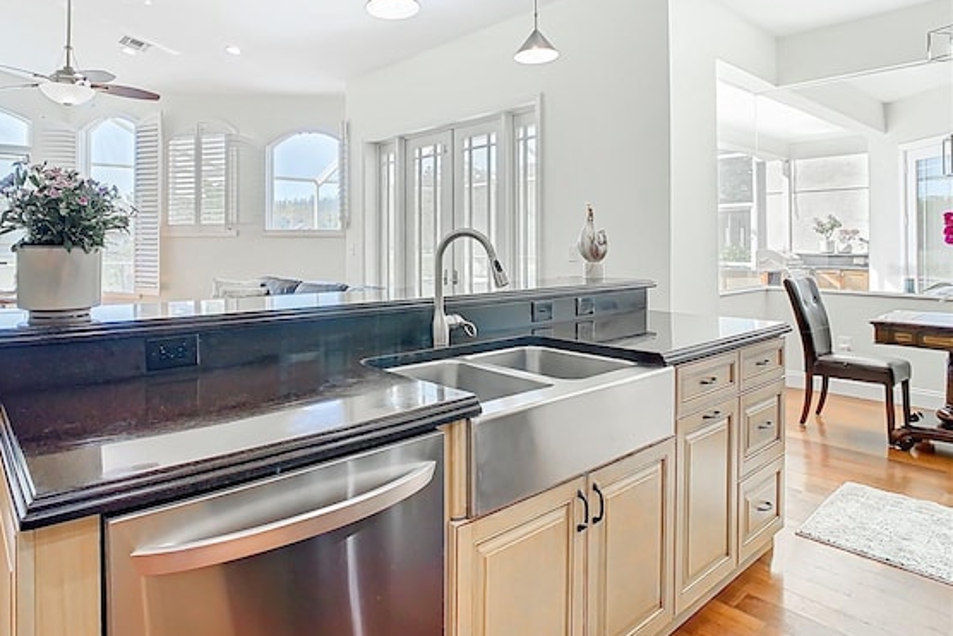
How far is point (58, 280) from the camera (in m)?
1.397
